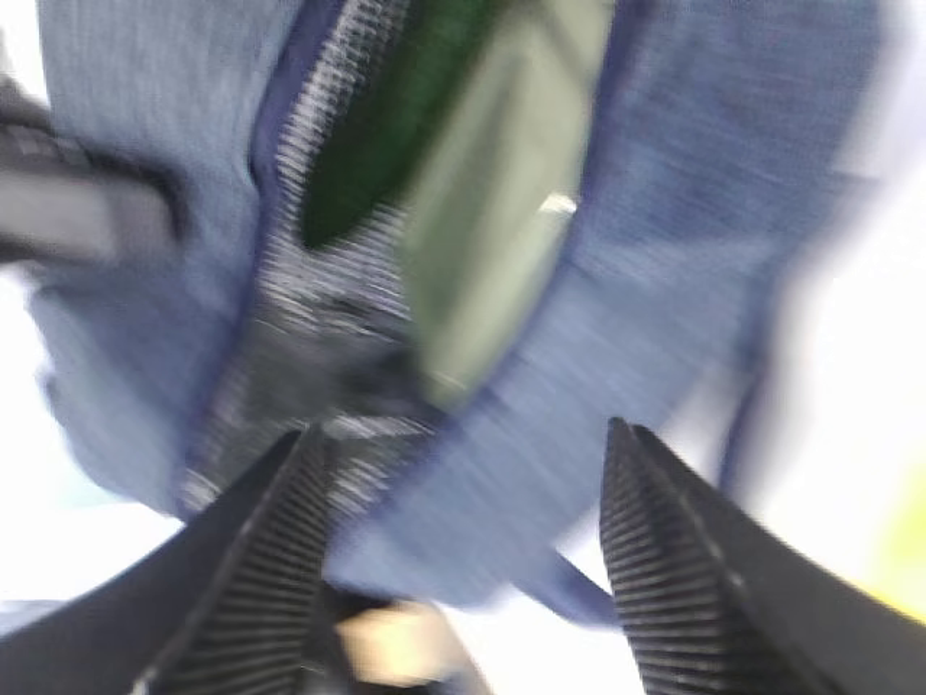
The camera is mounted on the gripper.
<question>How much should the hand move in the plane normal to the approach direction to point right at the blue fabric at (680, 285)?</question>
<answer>right by 0.053 m and up by 0.012 m</answer>
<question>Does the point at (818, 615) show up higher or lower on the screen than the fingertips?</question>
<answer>lower</answer>
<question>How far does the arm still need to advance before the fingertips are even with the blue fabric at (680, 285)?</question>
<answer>0.054 m</answer>
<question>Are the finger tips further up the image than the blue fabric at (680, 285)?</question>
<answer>no</answer>
